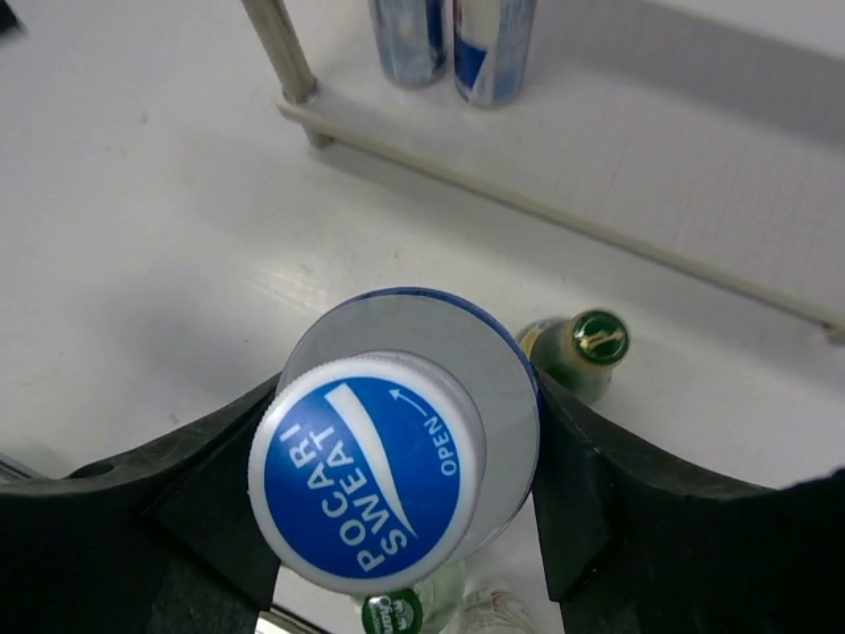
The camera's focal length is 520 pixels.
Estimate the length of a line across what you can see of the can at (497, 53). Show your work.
Physical size ~ 4.9 cm
Edge pixels: (454, 53), (527, 53)
Size in the image = 527 - 454 = 73 px
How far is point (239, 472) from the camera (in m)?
0.096
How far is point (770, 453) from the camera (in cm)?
38.7
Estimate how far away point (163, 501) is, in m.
0.070
